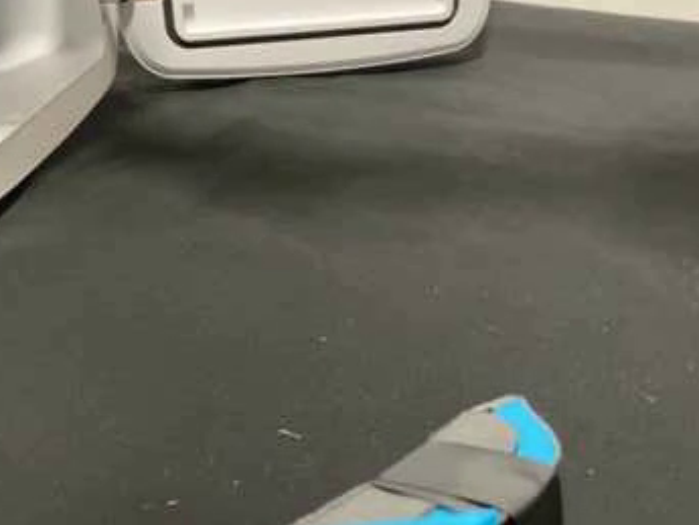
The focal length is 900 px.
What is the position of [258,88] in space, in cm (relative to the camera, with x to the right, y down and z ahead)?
(-4.9, -9.3, 50.3)

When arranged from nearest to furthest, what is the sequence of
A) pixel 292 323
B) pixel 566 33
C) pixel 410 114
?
pixel 292 323
pixel 410 114
pixel 566 33

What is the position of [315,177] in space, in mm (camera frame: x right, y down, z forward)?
(-14, -34, 372)

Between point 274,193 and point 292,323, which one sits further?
point 274,193

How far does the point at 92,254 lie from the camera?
11.96 inches

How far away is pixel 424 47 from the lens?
0.61 m

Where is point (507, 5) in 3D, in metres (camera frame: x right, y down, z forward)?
(0.122, -0.197, 0.716)

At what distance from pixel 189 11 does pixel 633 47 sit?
30.2cm

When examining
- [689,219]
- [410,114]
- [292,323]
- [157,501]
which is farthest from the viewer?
[410,114]

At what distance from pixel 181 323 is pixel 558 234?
140 millimetres

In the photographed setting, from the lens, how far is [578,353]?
0.25 meters

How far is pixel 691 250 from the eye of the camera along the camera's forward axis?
313 mm

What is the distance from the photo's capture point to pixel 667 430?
218 mm

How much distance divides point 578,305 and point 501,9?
480mm

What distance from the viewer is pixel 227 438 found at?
0.703ft

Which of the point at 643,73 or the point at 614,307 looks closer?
the point at 614,307

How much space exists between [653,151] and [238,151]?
7.26 inches

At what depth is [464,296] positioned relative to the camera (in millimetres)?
280

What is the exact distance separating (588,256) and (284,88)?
0.823ft

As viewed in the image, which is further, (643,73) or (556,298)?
(643,73)

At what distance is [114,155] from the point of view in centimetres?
39.2

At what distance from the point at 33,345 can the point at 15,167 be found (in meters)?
0.11

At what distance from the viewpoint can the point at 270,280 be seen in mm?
289
